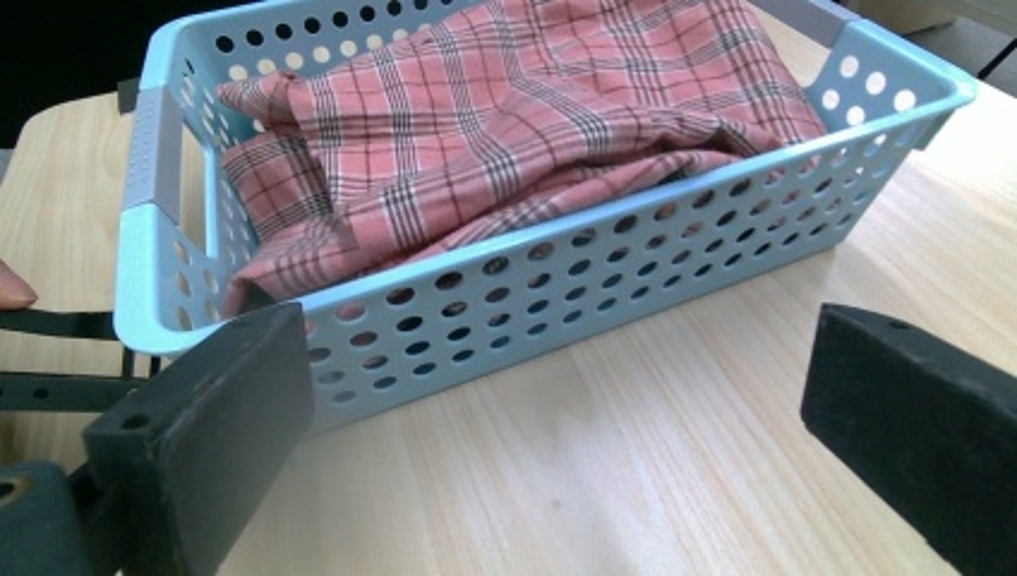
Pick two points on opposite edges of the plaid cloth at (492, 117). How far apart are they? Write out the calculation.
Real size ≈ 25.5 cm
Opposite edges: (243, 194), (764, 35)
Size in pixels = √((764 − 243)² + (194 − 35)²) = 545 px
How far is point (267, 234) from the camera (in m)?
0.255
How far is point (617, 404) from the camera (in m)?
0.206
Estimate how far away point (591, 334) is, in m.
0.222
